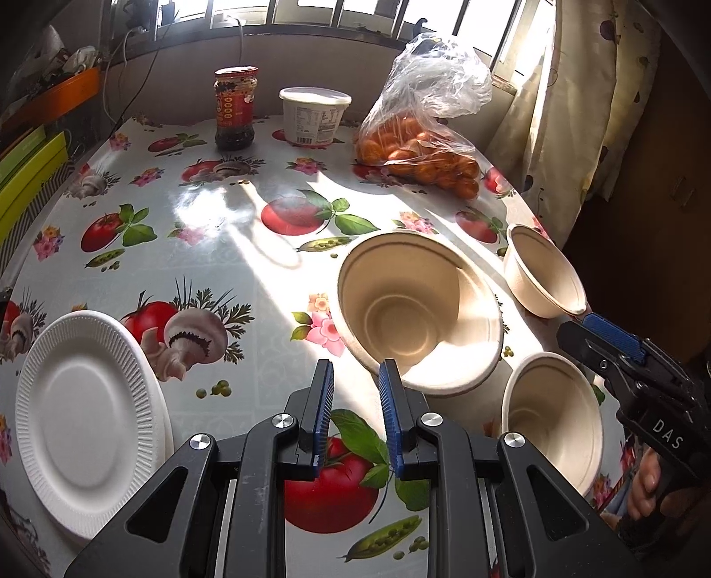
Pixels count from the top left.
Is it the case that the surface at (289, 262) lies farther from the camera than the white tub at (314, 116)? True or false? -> False.
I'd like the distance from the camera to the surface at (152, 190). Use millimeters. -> 269 millimeters.
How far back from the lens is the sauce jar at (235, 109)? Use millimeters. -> 302 millimeters.
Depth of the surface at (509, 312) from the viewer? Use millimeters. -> 261 millimeters.
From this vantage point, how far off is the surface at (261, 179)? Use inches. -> 12.3 inches.
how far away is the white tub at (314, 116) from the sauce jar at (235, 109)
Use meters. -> 0.121 meters.
